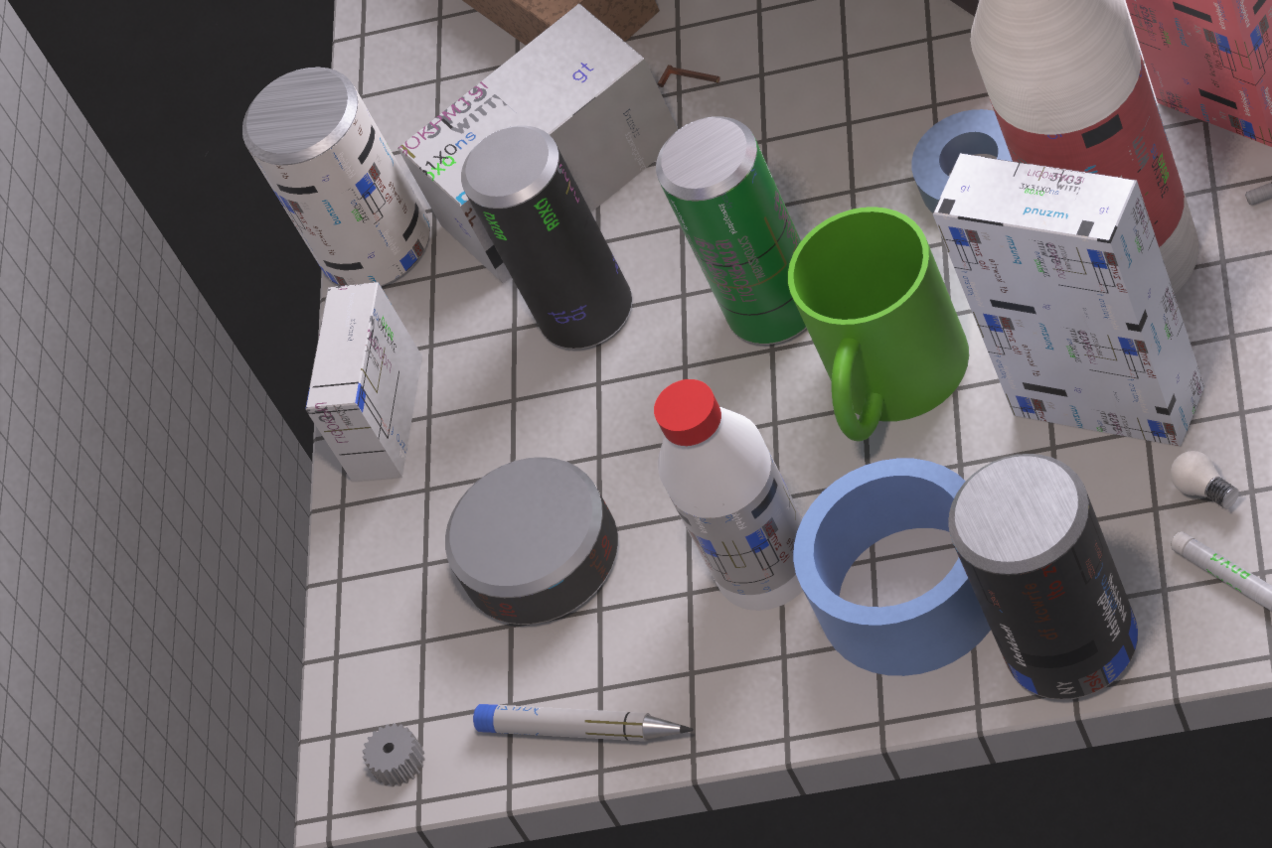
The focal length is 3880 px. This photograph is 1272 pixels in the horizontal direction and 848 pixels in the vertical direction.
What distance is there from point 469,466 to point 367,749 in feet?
0.60

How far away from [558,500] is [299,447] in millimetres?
1216

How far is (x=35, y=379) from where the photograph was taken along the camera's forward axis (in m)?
2.66

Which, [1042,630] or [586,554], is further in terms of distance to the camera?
[586,554]

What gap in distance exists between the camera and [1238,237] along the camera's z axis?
78.38 inches

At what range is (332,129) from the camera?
2.06 m

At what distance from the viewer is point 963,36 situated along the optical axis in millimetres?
2126

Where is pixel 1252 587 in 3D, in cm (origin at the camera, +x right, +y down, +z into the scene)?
(29.5, 7.8, 185.8)

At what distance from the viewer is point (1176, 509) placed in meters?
1.91

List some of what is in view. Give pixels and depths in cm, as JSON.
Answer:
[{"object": "mug", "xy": [887, 345], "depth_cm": 193.9}, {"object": "can", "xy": [1043, 576], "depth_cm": 177.6}]

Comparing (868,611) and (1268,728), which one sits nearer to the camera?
(868,611)

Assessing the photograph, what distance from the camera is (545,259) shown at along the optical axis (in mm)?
2014

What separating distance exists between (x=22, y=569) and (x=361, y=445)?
601 mm

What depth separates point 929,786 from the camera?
297.3 centimetres

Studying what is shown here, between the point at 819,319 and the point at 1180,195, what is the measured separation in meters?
0.19

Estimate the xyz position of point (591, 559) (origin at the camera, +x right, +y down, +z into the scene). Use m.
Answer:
(-0.022, 0.069, 1.968)

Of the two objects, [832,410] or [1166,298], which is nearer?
[1166,298]

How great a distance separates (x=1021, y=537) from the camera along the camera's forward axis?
177.8 centimetres
